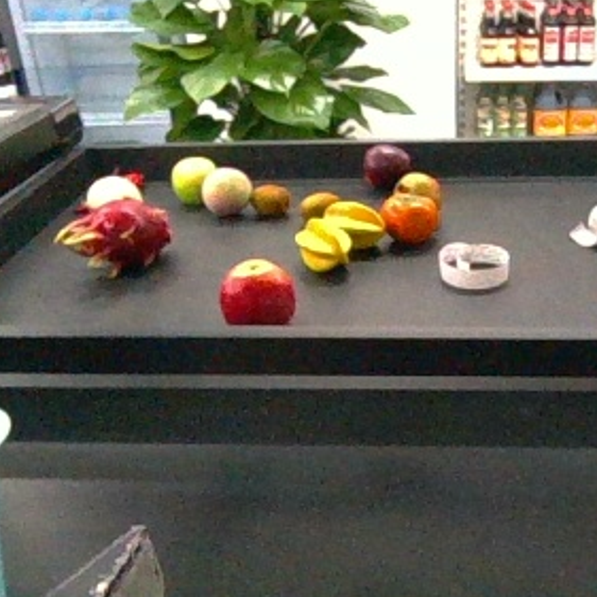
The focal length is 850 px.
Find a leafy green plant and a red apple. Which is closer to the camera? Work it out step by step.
Leafy green plant: pixel (258, 81), depth ~ 218.6 cm
Red apple: pixel (253, 294), depth ~ 102.3 cm
Depths: 102.3 < 218.6
Closer to the camera: red apple
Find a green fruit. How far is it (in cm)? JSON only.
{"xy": [192, 168], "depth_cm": 142.9}
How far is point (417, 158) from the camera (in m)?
1.50
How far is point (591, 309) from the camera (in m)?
1.08
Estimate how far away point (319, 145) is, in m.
1.51
